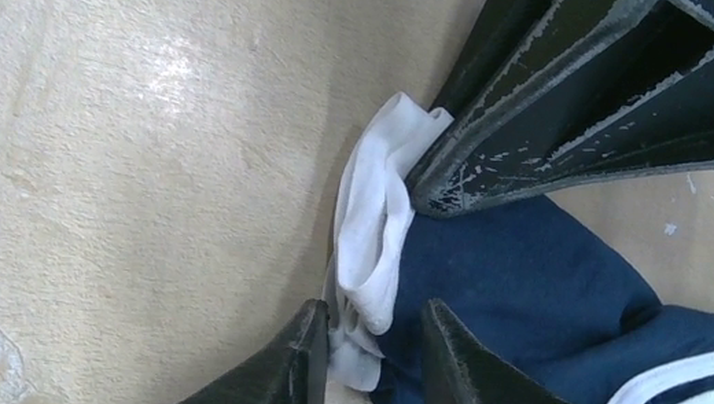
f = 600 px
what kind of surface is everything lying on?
a smooth, light tan surface
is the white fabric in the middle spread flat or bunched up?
bunched and folded
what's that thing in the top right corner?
it's a scuffed black piece of hard material with ridges, maybe the leg or base of something.
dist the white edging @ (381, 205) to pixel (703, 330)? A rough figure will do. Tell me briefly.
Close to 5 inches.
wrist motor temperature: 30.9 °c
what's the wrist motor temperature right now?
the wrist motor is at 30.9 °c.
